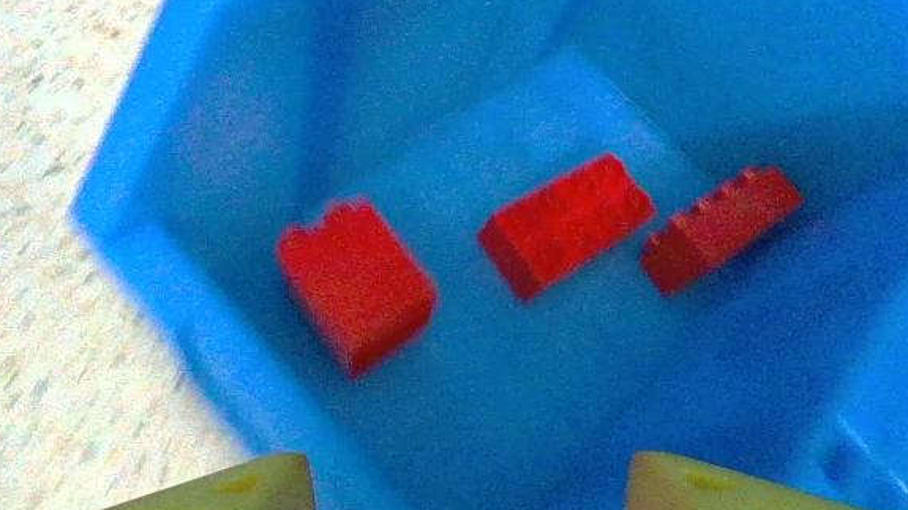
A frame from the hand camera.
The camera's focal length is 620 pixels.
Projected onto the approach axis, the distance from the fingertips to the red two-stud brick near [351, 272] comes to 3.6in.
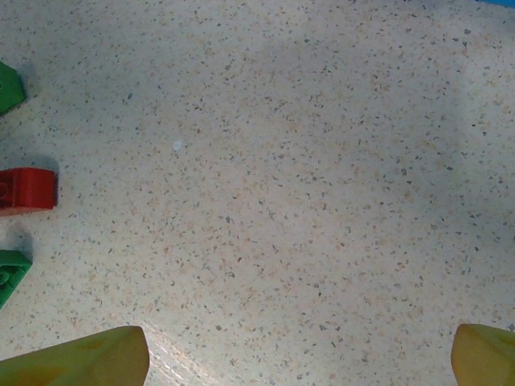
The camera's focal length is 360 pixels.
Projected onto the approach axis, the distance from the fingertips to the green lego near [15, 266] comes to 6.2in.
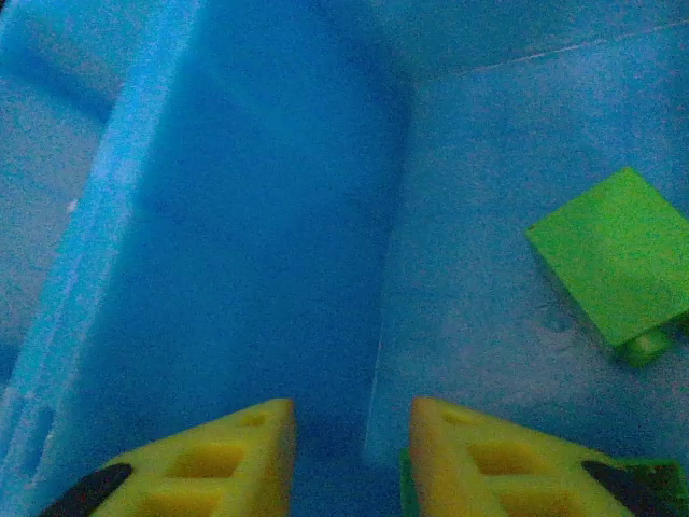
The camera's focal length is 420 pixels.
Projected onto the approach axis, the distance from the fingertips to the green hollow brick near [614, 245] comes to 1.2in.
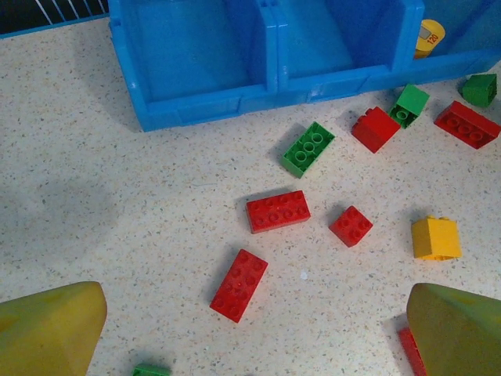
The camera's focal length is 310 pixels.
Projected onto the approach axis, the distance from the fingertips to the green lego near [307, 149] comes to 10.8in.
